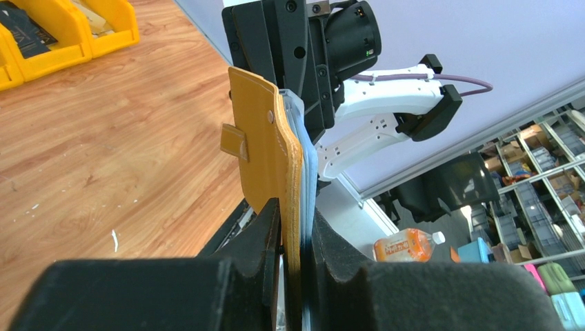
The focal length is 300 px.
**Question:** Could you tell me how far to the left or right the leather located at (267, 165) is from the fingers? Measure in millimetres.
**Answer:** 16 left

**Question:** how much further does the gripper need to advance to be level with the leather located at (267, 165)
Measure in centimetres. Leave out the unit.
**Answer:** 2.3

